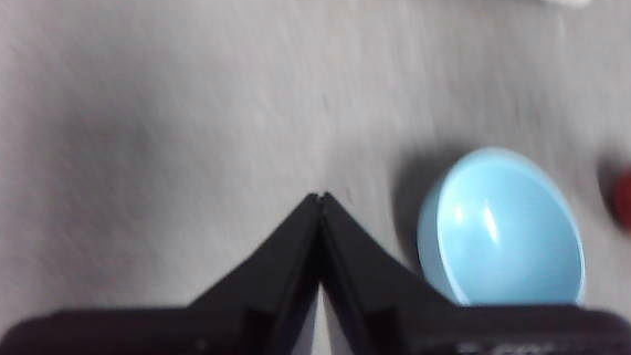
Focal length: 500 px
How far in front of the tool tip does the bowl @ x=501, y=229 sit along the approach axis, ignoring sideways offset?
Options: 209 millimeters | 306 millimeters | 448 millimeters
209 millimeters
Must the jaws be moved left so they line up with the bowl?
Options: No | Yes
No
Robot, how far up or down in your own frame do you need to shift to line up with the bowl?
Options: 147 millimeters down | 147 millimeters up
147 millimeters down
